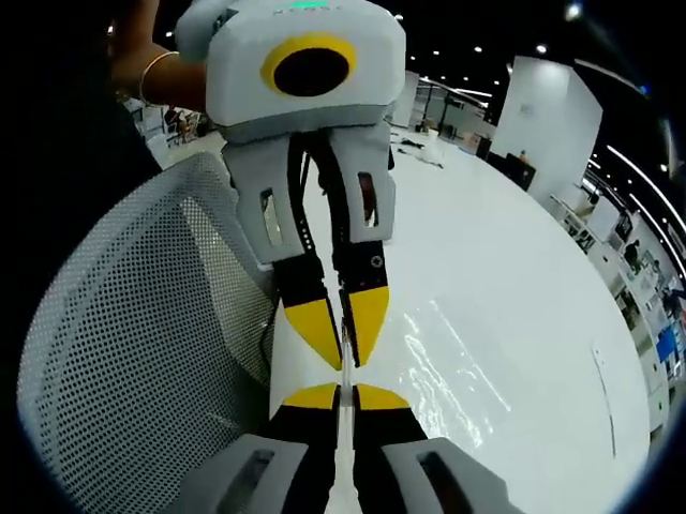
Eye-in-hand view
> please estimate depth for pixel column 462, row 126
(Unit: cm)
It's about 425.7cm away.
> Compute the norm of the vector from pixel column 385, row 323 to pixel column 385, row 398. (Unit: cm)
roughly 14.7cm
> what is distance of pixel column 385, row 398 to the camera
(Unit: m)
The depth is 0.089m.
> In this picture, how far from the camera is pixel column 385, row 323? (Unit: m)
About 0.234m.
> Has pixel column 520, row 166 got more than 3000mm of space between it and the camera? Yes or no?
no
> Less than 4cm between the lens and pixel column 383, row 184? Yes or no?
no
